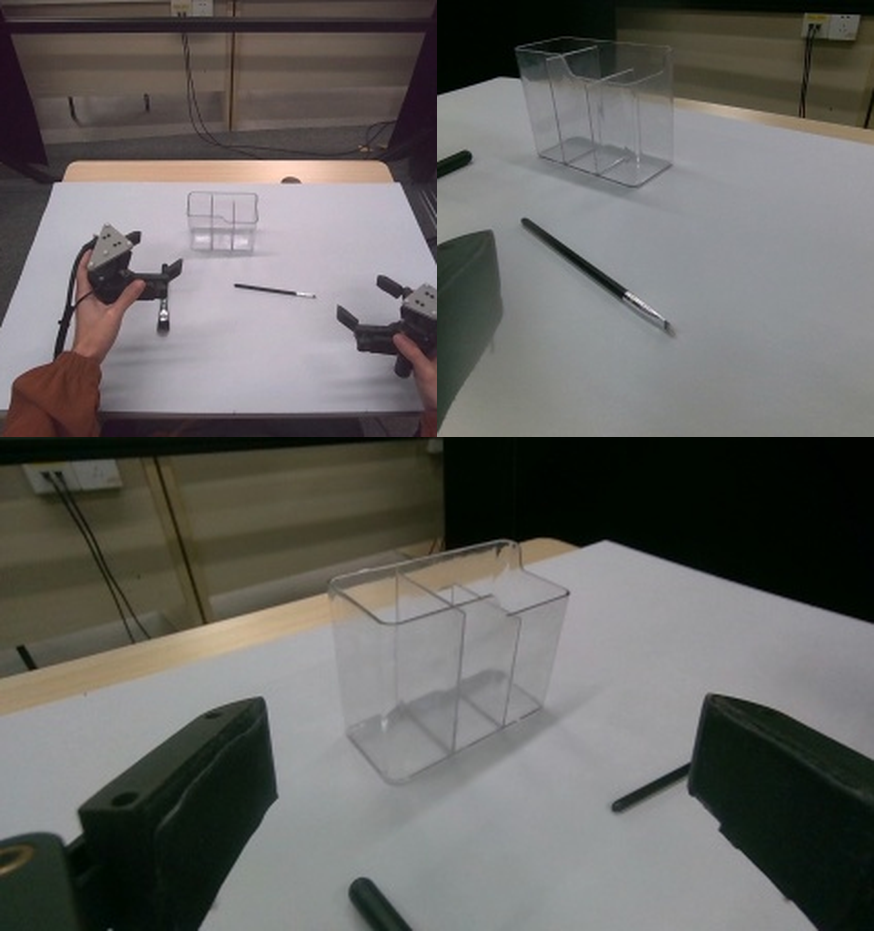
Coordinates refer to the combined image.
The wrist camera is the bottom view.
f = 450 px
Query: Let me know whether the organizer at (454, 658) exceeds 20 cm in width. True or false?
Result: False.
